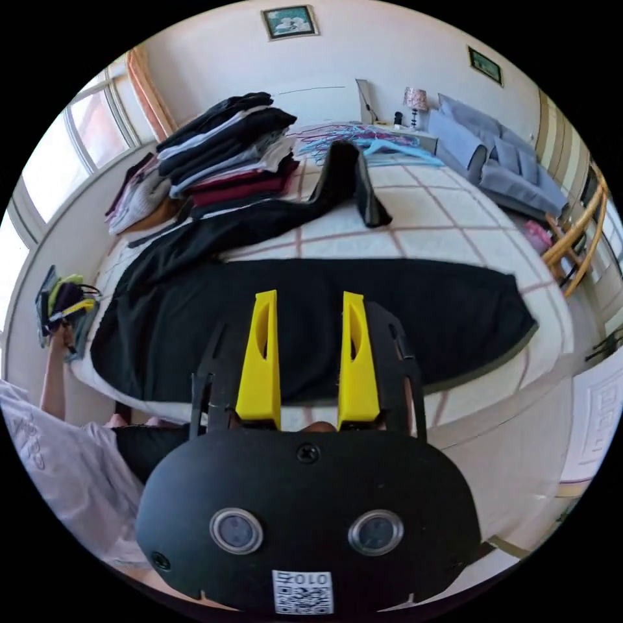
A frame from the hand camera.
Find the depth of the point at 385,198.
About 14.5 inches
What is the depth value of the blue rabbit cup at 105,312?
Not found
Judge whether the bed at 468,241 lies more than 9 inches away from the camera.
Yes
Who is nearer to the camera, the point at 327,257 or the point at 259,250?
The point at 327,257
